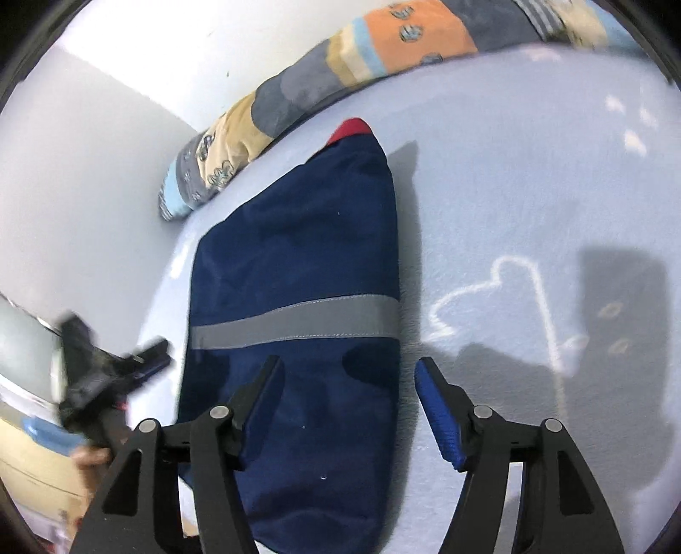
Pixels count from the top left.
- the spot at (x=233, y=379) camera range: 0.183 m
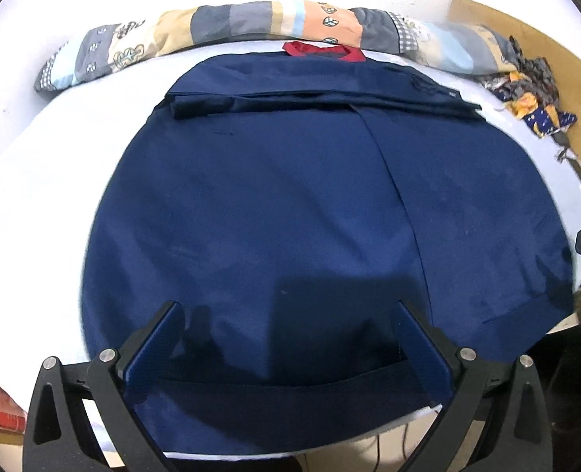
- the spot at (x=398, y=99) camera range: 0.269 m
